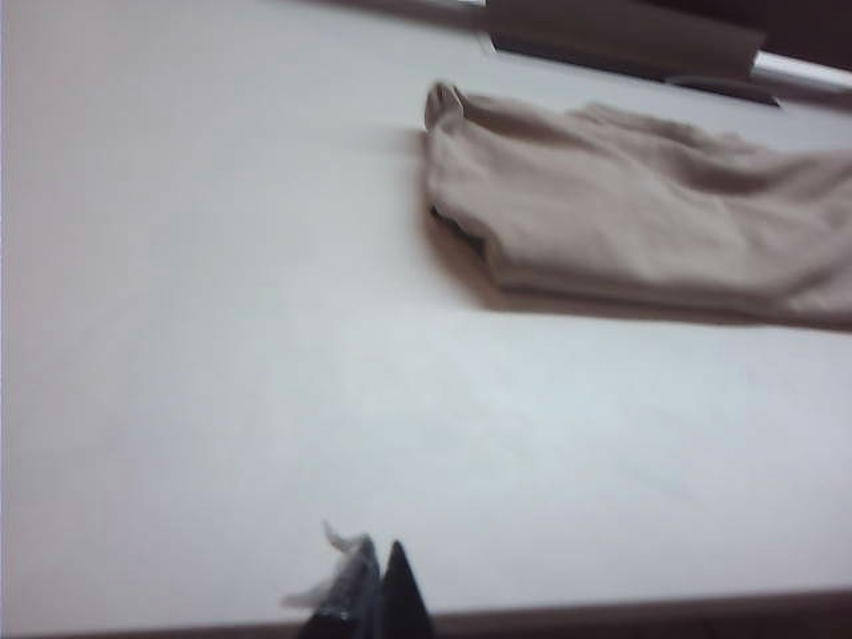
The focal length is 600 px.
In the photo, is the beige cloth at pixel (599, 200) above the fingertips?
Yes
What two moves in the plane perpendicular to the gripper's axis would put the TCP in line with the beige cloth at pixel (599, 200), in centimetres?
Right: 11.2 centimetres, then down: 4.3 centimetres
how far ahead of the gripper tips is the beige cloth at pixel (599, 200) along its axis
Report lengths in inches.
12.6 inches
